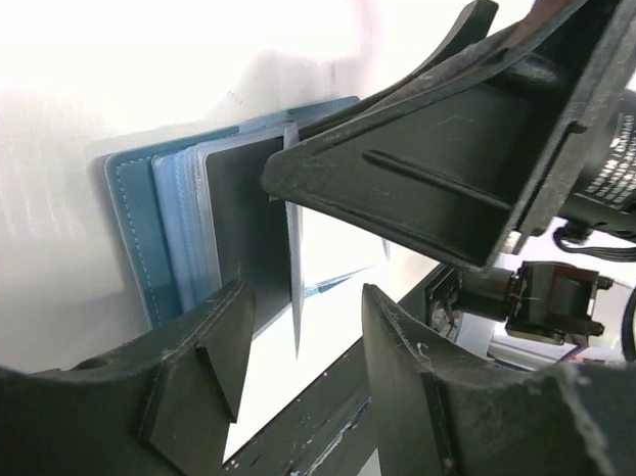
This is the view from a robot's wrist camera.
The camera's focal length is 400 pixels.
Input: Guess how far the surface at [171, 380] is from the lens. Give it in centimeters. Roughly is fine.
Output: Roughly 7cm from the viewpoint.
Input: Is the surface at [265, 420] at a shallower depth than the surface at [144, 77]? Write 1 for yes and 0 for no.
Output: 0
Input: Is distance camera to the surface at [368, 164] smaller than 8cm? Write 1 for yes and 0 for no.
Output: 0
Input: Need to know the nearer one: the surface at [413, 238] or the surface at [272, 383].
Output: The surface at [413, 238].
Input: Let me know the depth of the surface at [330, 307]. Give it in centimeters. Roughly is fine.
Output: About 27cm from the camera.
Input: How far is the surface at [330, 307] from the surface at [171, 380]? Give it in centimeters. Roughly is fine.
Output: Best guess: 20cm.
